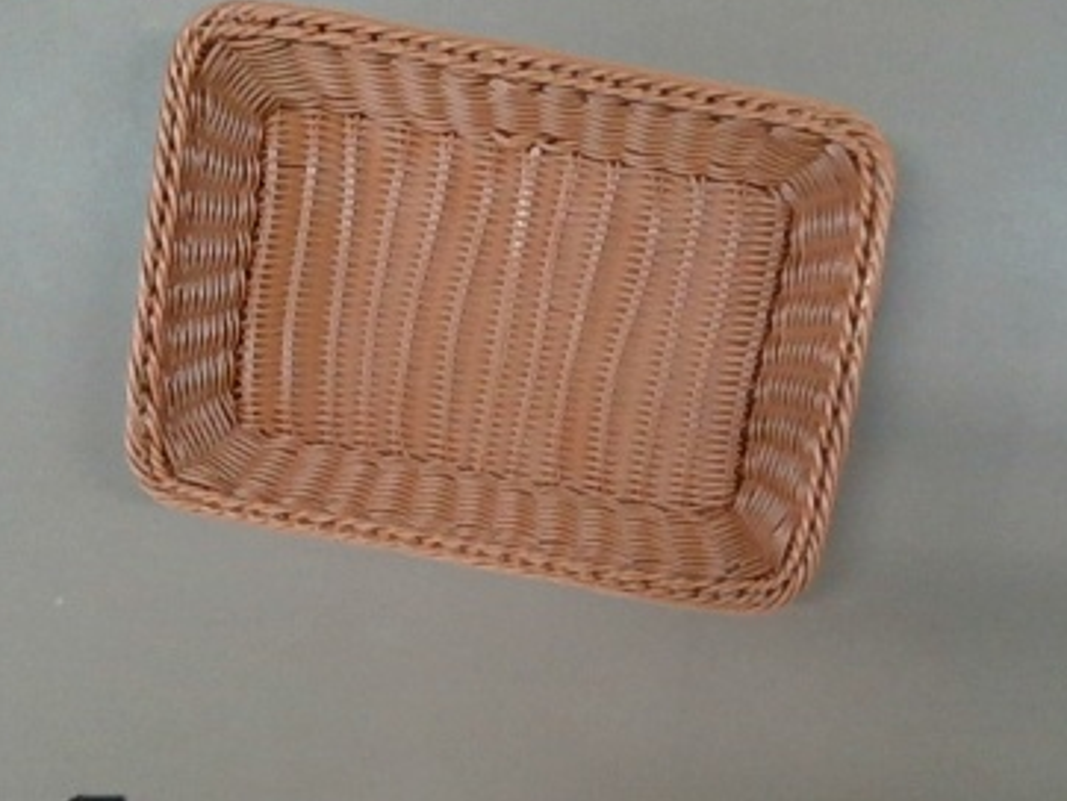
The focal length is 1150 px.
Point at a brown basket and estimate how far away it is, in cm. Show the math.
Pixel: (502, 307)
Endpoints: (148, 241), (858, 373)
Apparent span = √((858 - 148)² + (373 - 241)²) = 722 px
Physical span ≈ 34.3 cm
Depth = focal length · physical span / apparent span = 1150 · 34.3 / 722 = 54.6 cm
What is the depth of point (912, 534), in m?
0.616
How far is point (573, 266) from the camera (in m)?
0.597
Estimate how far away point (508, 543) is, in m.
0.571
